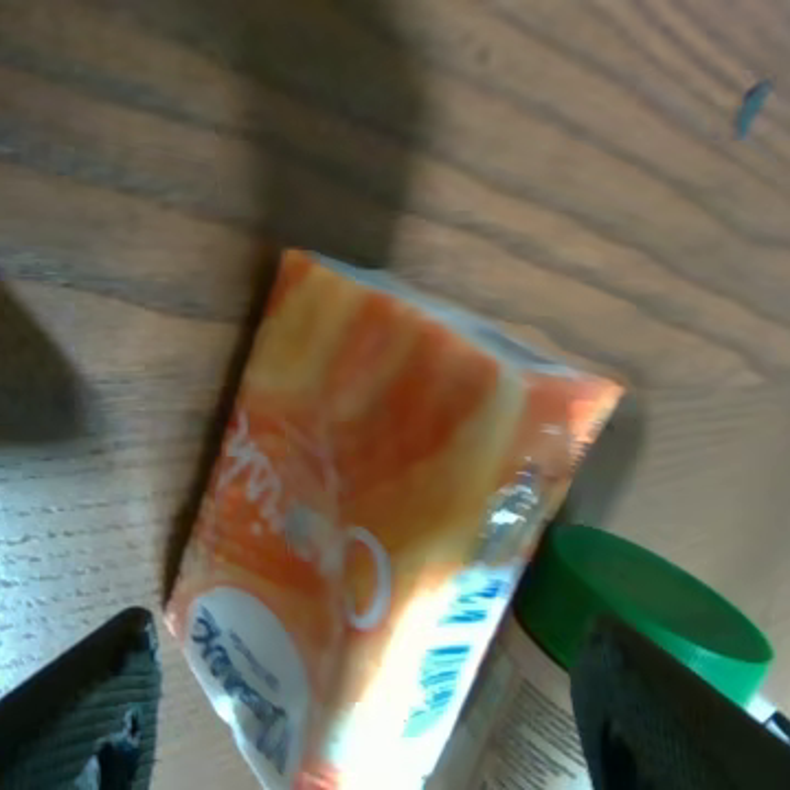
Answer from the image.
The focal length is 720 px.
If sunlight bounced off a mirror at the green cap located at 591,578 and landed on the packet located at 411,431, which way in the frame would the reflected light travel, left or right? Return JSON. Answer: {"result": "left"}
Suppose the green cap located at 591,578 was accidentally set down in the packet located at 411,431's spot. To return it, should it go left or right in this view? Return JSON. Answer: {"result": "right"}
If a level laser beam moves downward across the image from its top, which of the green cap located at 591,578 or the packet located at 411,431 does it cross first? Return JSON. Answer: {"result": "the packet"}
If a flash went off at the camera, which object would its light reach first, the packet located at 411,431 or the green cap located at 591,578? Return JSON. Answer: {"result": "the packet"}
